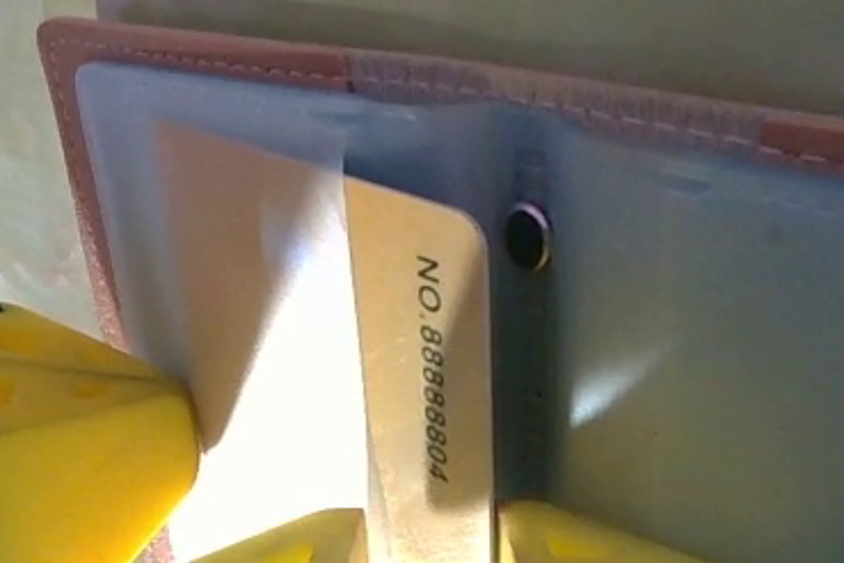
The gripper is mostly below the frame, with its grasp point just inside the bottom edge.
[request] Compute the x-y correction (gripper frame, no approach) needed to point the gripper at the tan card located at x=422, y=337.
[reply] Left by 0.1 centimeters; up by 2.2 centimeters.
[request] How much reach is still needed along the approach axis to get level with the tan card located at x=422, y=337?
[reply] 0.6 centimeters.
